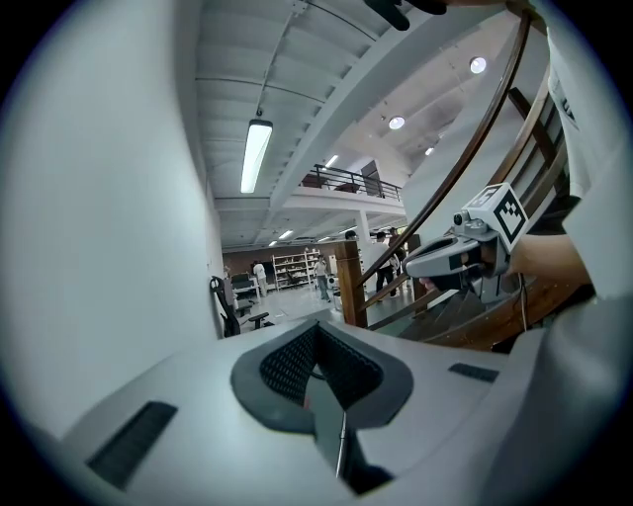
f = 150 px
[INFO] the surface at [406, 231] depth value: 2.7 ft
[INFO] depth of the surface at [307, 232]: 17.4 ft
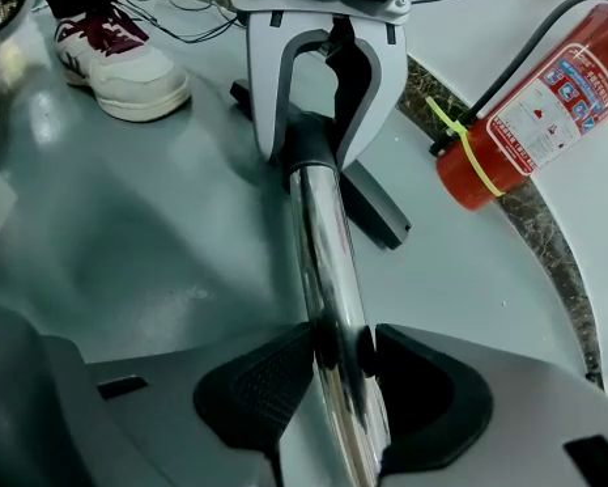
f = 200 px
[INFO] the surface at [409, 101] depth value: 1.0 ft
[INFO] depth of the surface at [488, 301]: 0.7 ft
